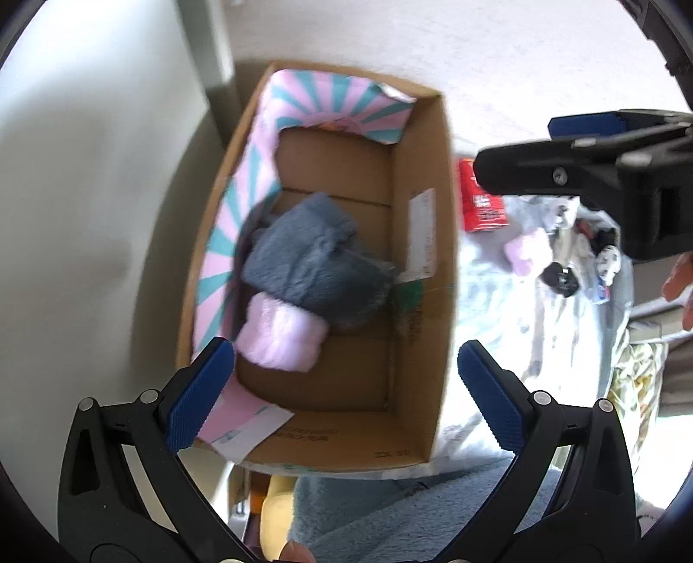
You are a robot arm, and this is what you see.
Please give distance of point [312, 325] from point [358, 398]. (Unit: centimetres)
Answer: 10.2
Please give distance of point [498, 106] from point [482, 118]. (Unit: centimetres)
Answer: 2.6
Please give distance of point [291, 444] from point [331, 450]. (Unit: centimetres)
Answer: 3.3
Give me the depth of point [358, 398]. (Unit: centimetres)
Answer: 26.6
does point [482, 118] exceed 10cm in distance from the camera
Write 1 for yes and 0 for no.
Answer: 1
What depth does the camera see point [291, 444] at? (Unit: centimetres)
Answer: 18.5
